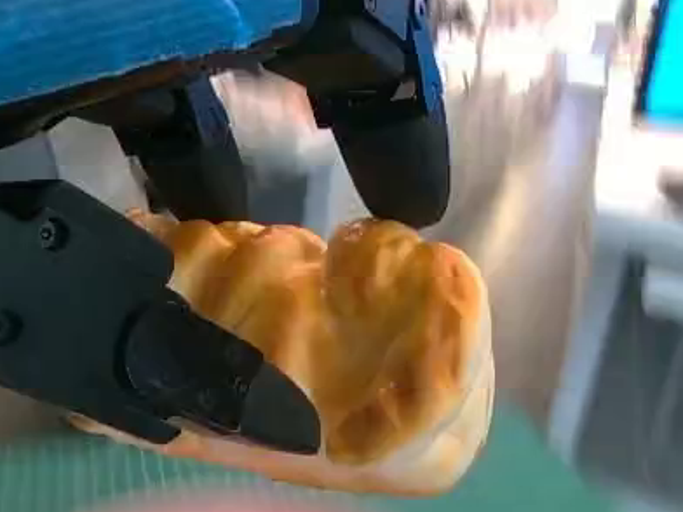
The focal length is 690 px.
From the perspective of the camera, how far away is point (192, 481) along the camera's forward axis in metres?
0.41

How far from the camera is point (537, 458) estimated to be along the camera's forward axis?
0.50 m

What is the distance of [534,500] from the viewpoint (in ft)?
1.50

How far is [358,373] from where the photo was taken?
13.9 centimetres

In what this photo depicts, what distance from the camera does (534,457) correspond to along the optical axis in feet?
1.66

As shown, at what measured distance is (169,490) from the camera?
1.333 ft

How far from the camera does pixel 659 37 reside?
0.92m

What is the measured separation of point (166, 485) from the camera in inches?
16.11

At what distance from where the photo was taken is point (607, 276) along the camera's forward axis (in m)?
0.90
